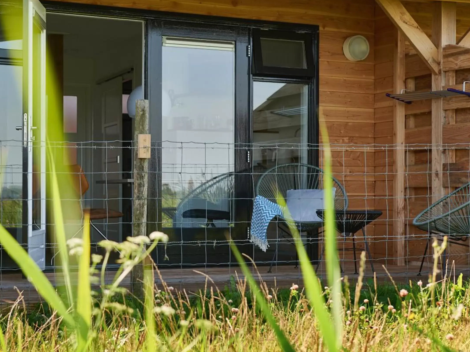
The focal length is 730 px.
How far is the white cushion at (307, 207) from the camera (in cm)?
575.4
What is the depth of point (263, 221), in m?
5.344
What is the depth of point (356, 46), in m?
6.582
